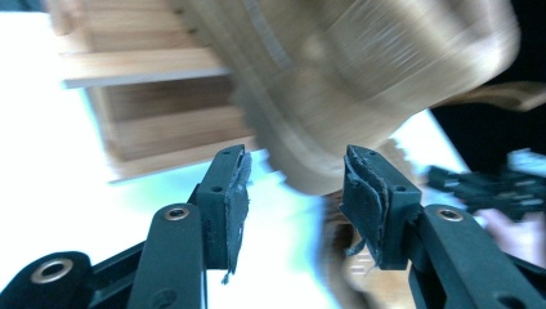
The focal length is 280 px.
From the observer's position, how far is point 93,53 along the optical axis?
0.586 feet

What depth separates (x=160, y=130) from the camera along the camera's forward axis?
0.369m

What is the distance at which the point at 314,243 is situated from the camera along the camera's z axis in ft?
1.265

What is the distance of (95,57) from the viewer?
177 mm

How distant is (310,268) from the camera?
0.369m

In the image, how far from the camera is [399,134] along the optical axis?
0.544 meters

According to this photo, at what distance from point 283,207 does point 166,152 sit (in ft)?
0.570

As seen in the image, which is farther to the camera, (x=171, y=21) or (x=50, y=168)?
(x=50, y=168)

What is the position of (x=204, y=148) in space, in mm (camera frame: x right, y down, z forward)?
(-93, -8, 379)

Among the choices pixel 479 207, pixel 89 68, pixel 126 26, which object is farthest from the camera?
pixel 479 207

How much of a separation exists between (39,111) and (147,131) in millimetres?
122

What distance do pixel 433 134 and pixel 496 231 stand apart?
0.259 m

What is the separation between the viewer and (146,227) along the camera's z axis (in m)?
0.321

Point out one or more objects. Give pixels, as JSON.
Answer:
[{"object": "boot", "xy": [359, 77]}]

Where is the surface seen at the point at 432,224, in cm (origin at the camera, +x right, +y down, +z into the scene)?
(3.7, 1.6, 6.5)

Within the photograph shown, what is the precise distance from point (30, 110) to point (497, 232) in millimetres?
609

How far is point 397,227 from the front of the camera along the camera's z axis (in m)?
0.076

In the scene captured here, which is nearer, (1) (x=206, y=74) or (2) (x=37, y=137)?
(1) (x=206, y=74)
